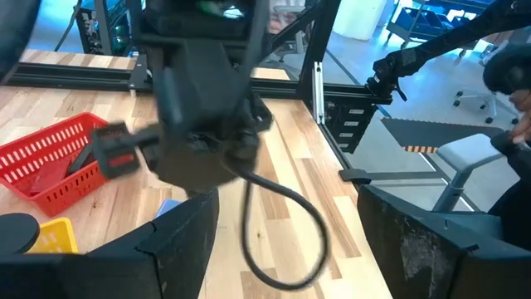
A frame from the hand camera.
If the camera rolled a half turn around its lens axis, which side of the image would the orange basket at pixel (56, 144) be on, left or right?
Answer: right
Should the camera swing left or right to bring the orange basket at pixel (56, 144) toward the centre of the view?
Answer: left
